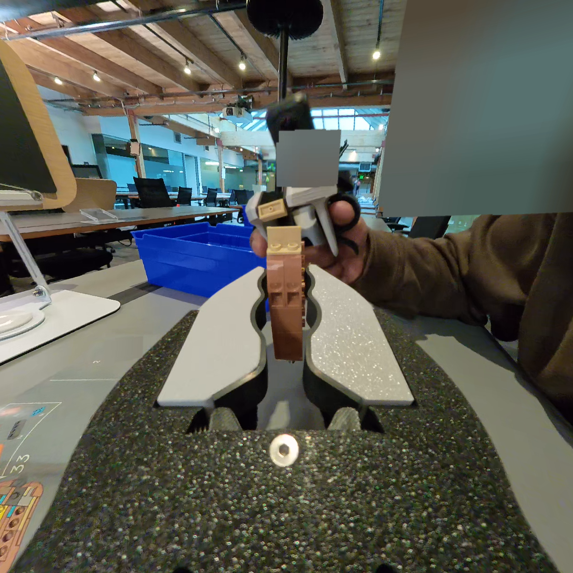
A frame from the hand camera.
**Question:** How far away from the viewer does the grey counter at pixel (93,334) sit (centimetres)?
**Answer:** 31.3 centimeters

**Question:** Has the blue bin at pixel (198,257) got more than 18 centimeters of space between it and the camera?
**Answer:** yes

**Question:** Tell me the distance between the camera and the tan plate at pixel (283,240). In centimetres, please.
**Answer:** 11.3 centimeters

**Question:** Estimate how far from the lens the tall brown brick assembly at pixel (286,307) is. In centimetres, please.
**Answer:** 11.6 centimeters

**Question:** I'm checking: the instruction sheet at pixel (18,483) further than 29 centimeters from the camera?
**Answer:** no

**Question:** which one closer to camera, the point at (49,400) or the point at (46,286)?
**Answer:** the point at (49,400)

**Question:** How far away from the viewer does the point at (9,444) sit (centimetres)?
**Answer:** 16.0 centimeters

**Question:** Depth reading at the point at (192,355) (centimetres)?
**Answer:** 7.6 centimeters

